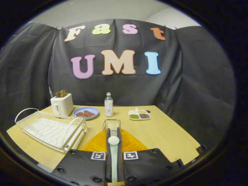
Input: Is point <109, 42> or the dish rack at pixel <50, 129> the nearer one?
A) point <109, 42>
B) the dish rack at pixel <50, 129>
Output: B
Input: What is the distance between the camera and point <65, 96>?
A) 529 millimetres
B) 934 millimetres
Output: A
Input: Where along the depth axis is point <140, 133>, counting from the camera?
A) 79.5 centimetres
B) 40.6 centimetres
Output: B
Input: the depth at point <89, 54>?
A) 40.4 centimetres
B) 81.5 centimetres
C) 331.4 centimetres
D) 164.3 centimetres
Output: B
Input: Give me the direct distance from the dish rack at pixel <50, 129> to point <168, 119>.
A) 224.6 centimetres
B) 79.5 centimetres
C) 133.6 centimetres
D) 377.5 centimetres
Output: B
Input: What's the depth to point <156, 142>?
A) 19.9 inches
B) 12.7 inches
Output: B
